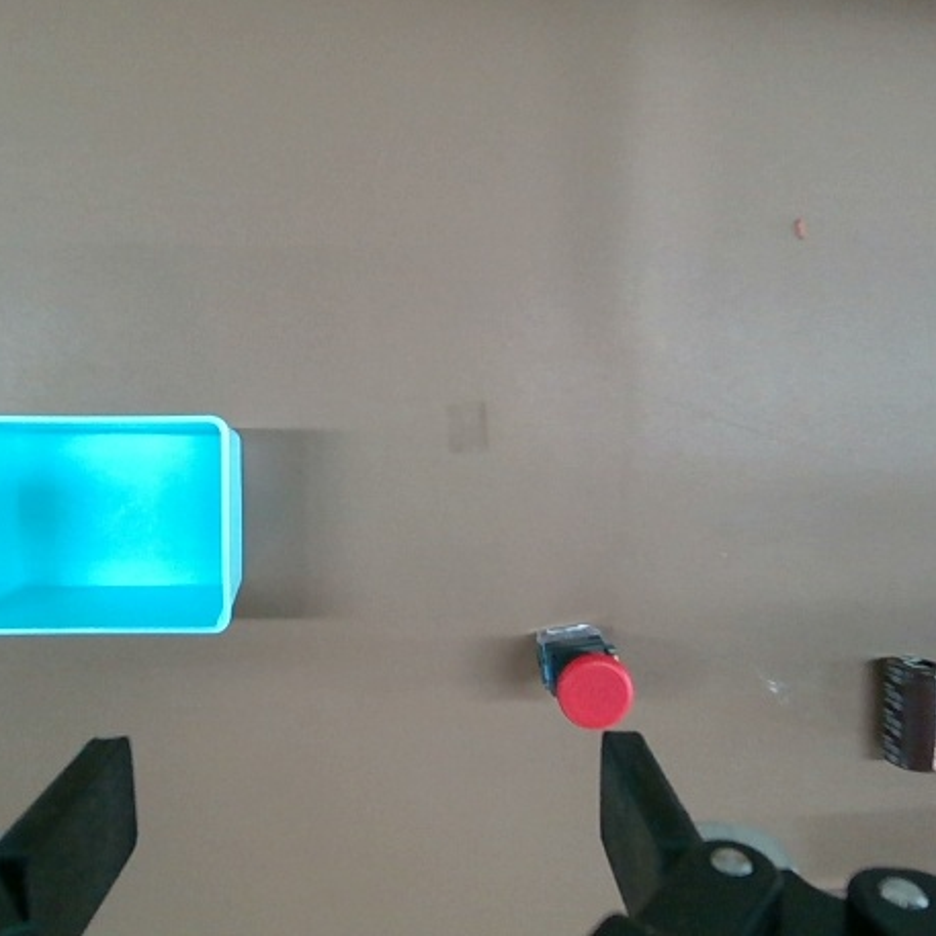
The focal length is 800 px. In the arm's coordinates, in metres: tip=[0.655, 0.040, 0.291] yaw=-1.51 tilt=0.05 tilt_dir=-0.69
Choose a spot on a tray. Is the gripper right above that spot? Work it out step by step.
Tray: pixel (87, 525)
Where the gripper would land: (389, 532)
Offset right in the picture ≈ -0.174 m
Offset up in the picture ≈ 0.009 m
Picture right, in the arm's axes = (cos(yaw), sin(yaw)) = (cos(-1.51), sin(-1.51)) = (0.061, -0.998)
Picture up, in the arm's axes = (-sin(yaw), cos(yaw)) = (0.998, 0.061)
Move = offset right * picture right + offset up * picture up = -0.174 * (0.061, -0.998) + 0.009 * (0.998, 0.061) = (-0.002, 0.174) m
New position = tip + move = (0.655, 0.040) + (-0.002, 0.174) = (0.653, 0.214) m
Length of the move = sqrt((-0.002)^2 + 0.174^2) = 0.174 m
Lined up (within 0.02 m)? 0.174 >= 0.02, so no
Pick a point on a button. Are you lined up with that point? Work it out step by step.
Button: pixel (588, 683)
Where the gripper would land: (389, 532)
Offset right in the picture ≈ 0.101 m
Offset up in the picture ≈ -0.068 m
Picture right, in the arm's axes = (cos(yaw), sin(yaw)) = (cos(-1.51), sin(-1.51)) = (0.061, -0.998)
Picture up, in the arm's axes = (-sin(yaw), cos(yaw)) = (0.998, 0.061)
Move = offset right * picture right + offset up * picture up = 0.101 * (0.061, -0.998) + (-0.068) * (0.998, 0.061) = (-0.062, -0.105) m
New position = tip + move = (0.655, 0.040) + (-0.062, -0.105) = (0.593, -0.065) m
Length of the move = sqrt((-0.062)^2 + (-0.105)^2) = 0.122 m
Lined up (within 0.02 m)? 0.122 >= 0.02, so no
